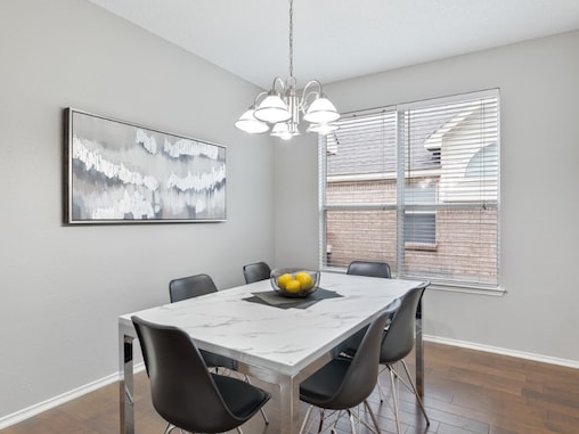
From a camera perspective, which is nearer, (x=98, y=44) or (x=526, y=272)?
(x=98, y=44)

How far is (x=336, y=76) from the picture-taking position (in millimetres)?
3981

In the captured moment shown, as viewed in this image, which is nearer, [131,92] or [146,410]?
[146,410]

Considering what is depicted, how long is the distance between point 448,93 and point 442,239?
1377mm

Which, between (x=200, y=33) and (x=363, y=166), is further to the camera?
(x=363, y=166)

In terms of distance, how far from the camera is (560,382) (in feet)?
8.87

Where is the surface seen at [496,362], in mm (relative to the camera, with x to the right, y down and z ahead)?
(1712, 1210, 3064)

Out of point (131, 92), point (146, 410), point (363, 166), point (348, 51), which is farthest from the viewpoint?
point (363, 166)

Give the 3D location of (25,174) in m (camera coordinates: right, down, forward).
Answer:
(-1.61, -0.26, 2.25)

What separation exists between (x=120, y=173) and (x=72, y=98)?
573 mm

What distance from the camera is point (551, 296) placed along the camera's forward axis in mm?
3078

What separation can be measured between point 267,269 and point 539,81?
2.77 metres

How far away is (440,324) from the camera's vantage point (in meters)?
3.55

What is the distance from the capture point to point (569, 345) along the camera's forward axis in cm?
301

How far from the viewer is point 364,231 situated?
13.1 ft

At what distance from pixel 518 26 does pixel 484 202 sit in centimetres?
143

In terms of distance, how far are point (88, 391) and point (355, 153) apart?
10.6ft

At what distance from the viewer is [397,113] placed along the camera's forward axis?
3783 millimetres

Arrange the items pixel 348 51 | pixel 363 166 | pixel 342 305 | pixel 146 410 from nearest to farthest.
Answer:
pixel 342 305 → pixel 146 410 → pixel 348 51 → pixel 363 166

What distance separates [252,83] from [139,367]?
3049 mm

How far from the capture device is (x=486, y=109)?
3353 millimetres

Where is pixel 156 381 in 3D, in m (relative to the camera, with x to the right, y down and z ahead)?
(-0.49, 0.61, 1.36)

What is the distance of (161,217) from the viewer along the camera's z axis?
9.98ft
